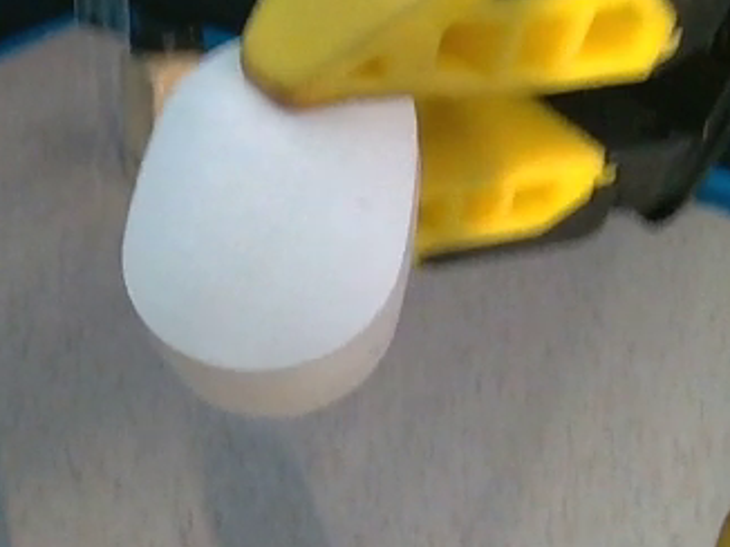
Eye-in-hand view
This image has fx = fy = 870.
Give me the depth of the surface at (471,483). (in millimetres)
About 381 mm.
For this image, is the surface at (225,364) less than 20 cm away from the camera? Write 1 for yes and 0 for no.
1
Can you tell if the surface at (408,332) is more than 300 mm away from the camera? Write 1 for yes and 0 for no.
1
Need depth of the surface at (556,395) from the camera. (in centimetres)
About 43.2 cm.
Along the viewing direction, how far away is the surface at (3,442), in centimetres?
About 36.3 cm.
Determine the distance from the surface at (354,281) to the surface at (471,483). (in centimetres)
About 28.4 cm.
